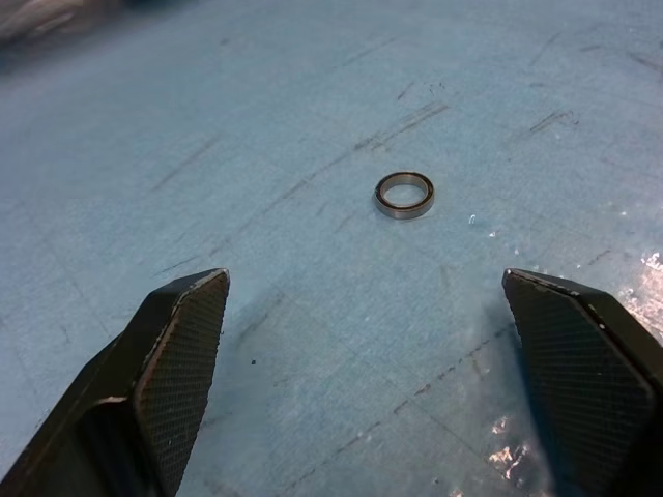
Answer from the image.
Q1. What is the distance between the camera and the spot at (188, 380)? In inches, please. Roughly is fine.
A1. The depth is 3 inches.

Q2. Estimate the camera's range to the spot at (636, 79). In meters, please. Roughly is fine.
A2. About 0.17 meters from the camera.

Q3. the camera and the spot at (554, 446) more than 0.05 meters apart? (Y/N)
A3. Y

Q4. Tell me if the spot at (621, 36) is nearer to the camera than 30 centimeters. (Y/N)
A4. Y

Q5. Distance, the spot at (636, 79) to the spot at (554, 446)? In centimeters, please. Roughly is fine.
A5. 16 centimeters

